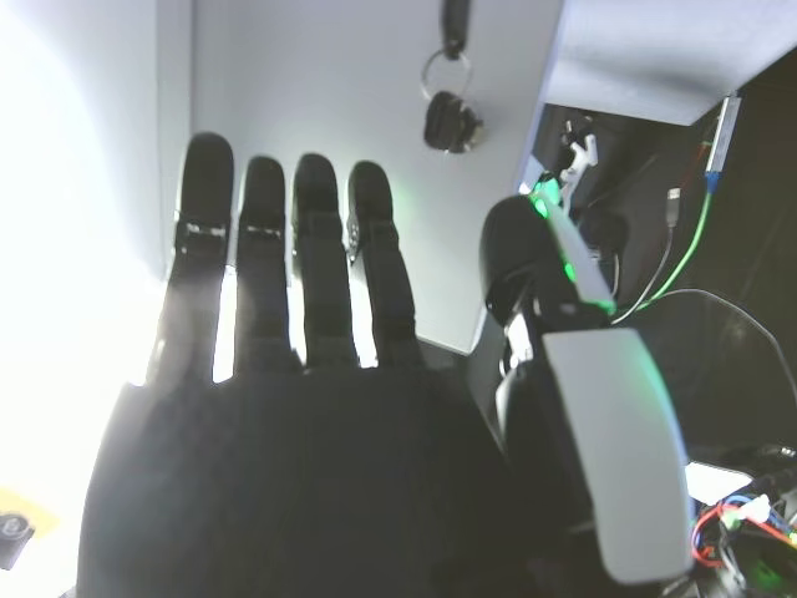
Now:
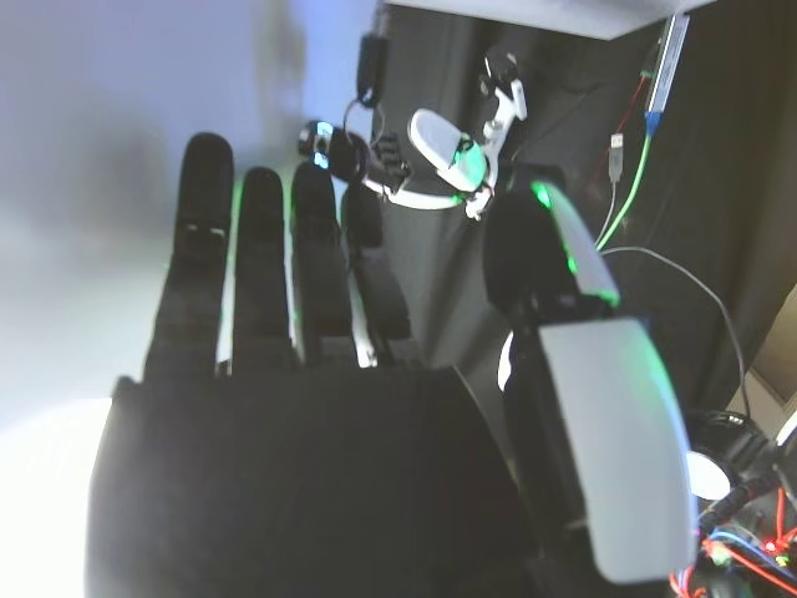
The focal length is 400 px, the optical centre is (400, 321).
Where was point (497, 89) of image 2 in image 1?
[574, 143]
